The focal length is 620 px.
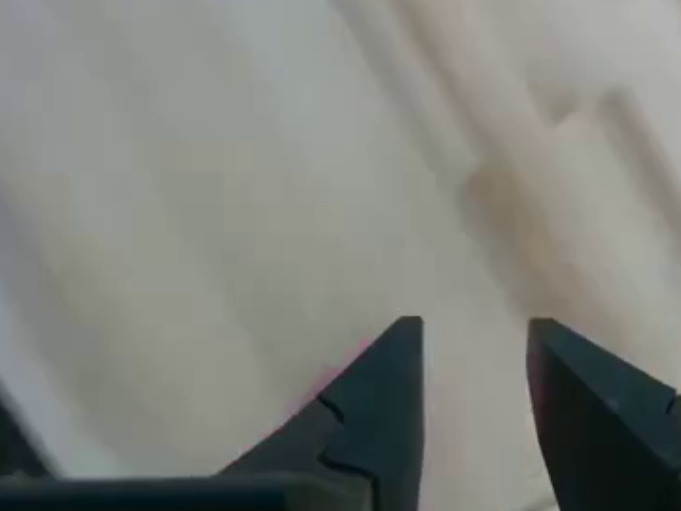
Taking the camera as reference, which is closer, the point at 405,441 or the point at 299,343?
the point at 405,441

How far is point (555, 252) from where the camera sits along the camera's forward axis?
335mm

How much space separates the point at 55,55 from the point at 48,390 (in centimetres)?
18.9

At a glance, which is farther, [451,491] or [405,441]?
[451,491]

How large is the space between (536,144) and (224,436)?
22.9 centimetres

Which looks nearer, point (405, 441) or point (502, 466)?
point (405, 441)

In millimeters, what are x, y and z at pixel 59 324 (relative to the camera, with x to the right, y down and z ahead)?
(-154, 38, 370)

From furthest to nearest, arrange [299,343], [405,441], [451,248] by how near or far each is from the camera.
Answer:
[299,343] → [451,248] → [405,441]

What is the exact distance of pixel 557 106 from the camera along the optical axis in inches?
12.83

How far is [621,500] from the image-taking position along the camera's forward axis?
69 millimetres

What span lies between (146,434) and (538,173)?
10.11 inches

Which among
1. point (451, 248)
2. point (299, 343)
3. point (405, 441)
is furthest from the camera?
point (299, 343)

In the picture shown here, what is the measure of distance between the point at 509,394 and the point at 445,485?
59 millimetres

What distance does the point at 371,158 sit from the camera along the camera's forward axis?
0.304 meters

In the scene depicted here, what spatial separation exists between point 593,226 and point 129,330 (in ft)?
0.847

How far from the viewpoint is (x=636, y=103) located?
1.042 feet

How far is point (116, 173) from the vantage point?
333 millimetres

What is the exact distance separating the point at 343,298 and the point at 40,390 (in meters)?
0.197

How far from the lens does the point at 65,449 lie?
39.0cm

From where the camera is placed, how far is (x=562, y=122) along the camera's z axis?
32.6 centimetres

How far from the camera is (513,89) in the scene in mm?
329

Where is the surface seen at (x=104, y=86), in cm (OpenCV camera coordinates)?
(-11.6, -8.5, 32.8)

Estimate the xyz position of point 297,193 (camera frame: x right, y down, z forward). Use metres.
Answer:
(-0.020, -0.031, 0.313)
